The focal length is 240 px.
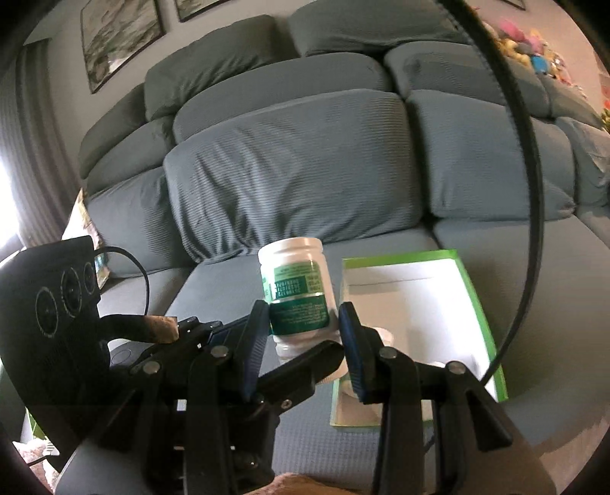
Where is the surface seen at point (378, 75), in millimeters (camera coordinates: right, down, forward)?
(201, -488, 502)

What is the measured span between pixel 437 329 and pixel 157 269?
81.0cm

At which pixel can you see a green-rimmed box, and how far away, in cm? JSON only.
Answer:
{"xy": [477, 304], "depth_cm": 26.3}

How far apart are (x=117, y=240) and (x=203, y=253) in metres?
0.372

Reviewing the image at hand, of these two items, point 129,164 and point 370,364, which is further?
point 129,164

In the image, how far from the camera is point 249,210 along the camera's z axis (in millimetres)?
564

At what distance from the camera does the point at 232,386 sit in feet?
0.206

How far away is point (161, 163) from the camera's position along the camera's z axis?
26.48 inches

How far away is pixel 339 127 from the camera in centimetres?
45.8

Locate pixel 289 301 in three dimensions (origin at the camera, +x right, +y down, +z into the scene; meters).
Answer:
(-0.009, 0.026, 0.116)

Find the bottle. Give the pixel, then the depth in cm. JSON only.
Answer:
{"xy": [296, 289], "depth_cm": 11.7}

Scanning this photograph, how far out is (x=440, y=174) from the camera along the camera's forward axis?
48.3 centimetres

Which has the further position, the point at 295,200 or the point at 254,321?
the point at 295,200

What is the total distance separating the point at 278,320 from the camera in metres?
0.116

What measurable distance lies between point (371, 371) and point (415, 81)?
2.395 feet

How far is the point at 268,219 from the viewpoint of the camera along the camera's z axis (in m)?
0.555

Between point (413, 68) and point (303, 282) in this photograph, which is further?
point (413, 68)

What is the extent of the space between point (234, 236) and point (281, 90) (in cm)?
42.9

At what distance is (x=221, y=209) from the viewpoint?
0.567 meters
